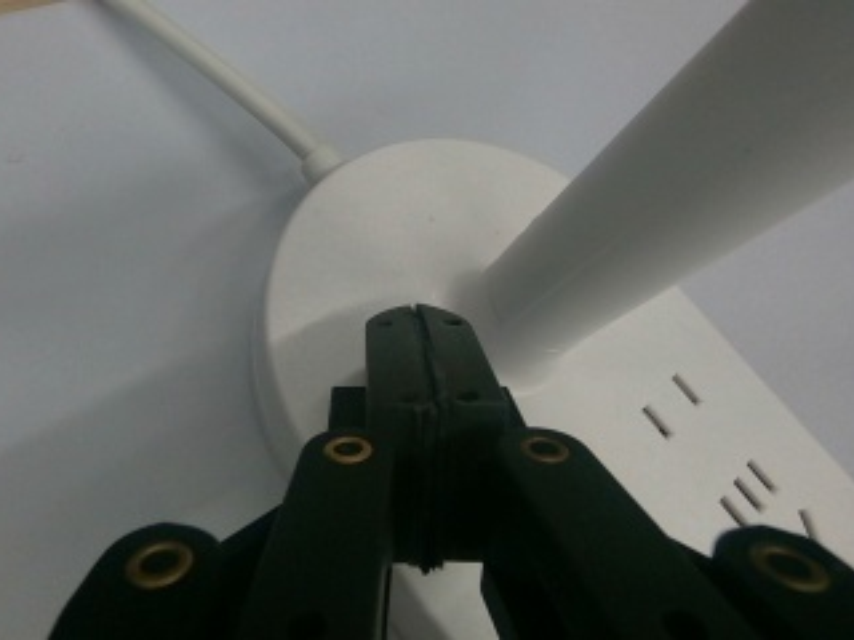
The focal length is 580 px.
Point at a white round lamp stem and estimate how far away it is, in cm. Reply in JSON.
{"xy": [793, 102], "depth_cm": 5.6}
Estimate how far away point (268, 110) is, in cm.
15.1
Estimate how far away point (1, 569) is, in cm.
10.8
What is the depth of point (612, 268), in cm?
8.2
